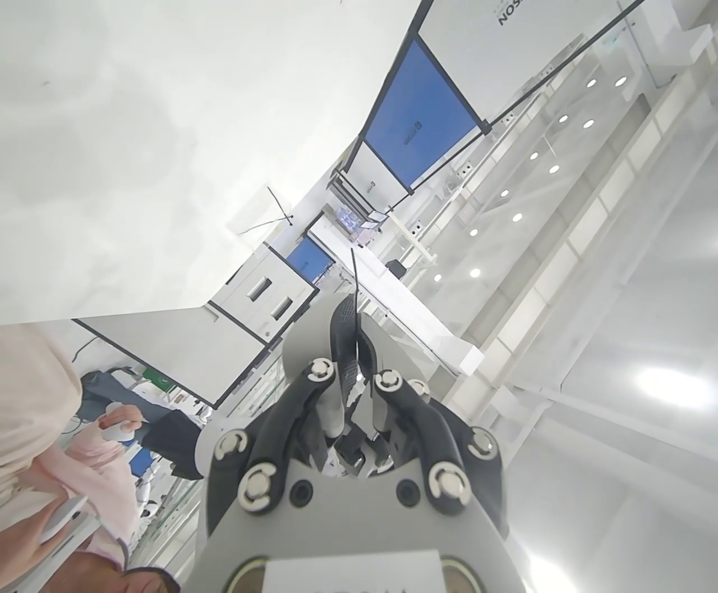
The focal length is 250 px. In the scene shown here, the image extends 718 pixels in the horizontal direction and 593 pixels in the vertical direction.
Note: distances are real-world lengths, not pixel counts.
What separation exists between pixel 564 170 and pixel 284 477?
4.835 m

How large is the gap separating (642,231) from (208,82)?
13.782ft

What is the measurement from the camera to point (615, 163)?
10.110 feet

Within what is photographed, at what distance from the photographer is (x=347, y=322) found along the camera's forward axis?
4.52 inches

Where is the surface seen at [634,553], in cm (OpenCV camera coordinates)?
(193.4, 172.4, 168.3)

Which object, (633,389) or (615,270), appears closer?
(633,389)

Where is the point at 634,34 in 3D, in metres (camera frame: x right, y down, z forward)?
(3.077, -2.854, 2.692)

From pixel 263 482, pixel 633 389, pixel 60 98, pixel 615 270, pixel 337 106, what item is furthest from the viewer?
pixel 615 270

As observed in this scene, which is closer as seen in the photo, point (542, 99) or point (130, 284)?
point (130, 284)

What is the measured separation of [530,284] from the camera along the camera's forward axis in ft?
9.699

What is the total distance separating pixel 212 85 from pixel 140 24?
0.068 metres

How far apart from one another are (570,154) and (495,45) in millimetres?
3367

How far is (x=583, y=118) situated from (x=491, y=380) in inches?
159.11

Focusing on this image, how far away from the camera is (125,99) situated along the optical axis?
137mm

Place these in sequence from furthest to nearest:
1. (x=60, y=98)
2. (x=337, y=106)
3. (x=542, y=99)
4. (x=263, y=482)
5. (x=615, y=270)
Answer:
(x=542, y=99)
(x=615, y=270)
(x=337, y=106)
(x=60, y=98)
(x=263, y=482)

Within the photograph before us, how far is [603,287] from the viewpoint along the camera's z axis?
2697 millimetres

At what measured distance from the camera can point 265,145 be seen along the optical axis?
0.323m

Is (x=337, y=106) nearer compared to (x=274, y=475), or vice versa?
(x=274, y=475)

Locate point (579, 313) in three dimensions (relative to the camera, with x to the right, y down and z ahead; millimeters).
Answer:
(2516, 155, 2726)

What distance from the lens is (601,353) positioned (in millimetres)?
2402

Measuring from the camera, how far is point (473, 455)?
0.067m

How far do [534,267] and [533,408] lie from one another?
1.757 meters

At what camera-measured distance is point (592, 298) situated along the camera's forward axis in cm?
271.2
